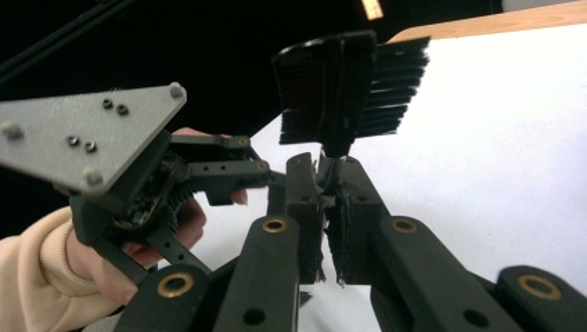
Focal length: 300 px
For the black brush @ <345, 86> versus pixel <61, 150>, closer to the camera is the black brush @ <345, 86>.
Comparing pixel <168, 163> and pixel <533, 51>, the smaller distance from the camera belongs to pixel <168, 163>.
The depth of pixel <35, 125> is 12.7 centimeters.
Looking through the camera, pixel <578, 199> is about 17.8 centimeters away.
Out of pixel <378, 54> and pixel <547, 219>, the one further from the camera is pixel <547, 219>.
